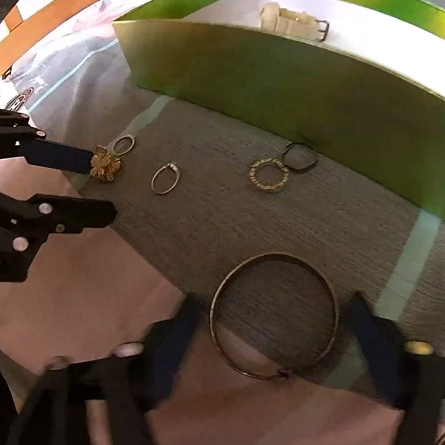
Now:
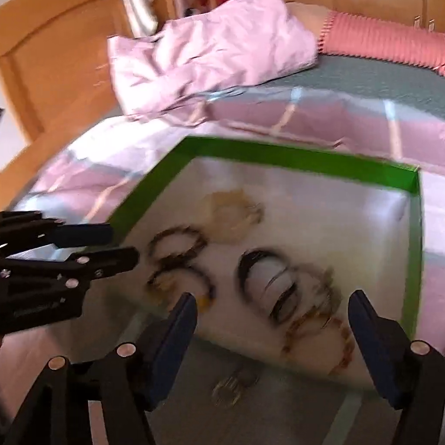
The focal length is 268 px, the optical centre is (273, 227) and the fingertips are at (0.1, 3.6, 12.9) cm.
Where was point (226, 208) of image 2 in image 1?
[289, 19]
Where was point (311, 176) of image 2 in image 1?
[379, 15]
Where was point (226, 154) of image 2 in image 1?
out of view
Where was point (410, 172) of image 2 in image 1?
out of view
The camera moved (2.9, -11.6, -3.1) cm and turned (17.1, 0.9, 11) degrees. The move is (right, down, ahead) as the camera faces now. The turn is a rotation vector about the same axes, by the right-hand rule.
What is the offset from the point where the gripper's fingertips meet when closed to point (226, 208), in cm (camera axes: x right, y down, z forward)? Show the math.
In image 1: (289, 19)
Lens distortion: too large to triangulate
Depth ≈ 28.2 cm
Right of the camera = (x - centre x) · depth / focal length = (226 - 273) · 28.2 / 268 = -4.9 cm
Down from the camera = (y - centre y) · depth / focal length = (208 - 227) · 28.2 / 268 = -2.0 cm
Offset = (right, down, depth) - fingertips = (-4.9, -2.0, 28.2) - (0.1, 3.6, 12.9) = (-5.0, -5.6, 15.3) cm
Between the fingers? no
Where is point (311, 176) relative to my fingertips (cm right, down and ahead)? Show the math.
In image 1: (379, 15)
Lens distortion: too large to triangulate
Depth ≈ 28.8 cm
Right of the camera ≈ 4.2 cm
Down from the camera ≈ -5.6 cm
Offset = (right, down, depth) - fingertips = (4.2, -5.6, 28.8) - (0.1, 3.6, 12.9) = (4.1, -9.2, 15.9) cm
Between the fingers? no
